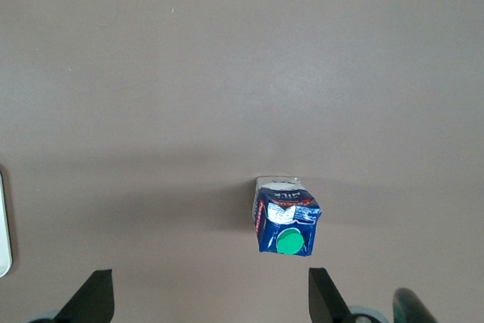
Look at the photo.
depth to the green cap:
39.6 centimetres
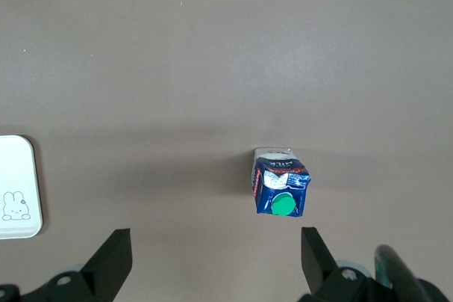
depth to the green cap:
39.6 centimetres
